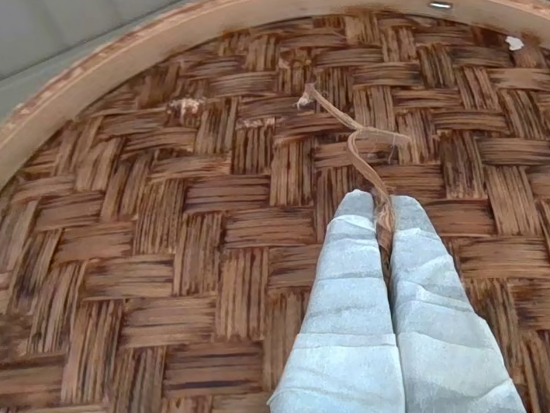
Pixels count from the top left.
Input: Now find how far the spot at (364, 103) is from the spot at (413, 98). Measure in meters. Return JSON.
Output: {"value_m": 0.020}
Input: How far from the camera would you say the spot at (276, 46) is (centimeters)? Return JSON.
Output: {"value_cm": 22.9}
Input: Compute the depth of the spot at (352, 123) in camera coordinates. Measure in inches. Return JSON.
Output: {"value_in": 7.6}
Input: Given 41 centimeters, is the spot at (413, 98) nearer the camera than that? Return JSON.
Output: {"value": true}
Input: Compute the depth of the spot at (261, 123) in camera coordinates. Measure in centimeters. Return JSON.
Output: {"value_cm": 20.3}
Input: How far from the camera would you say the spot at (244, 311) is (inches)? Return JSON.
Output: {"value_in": 6.2}
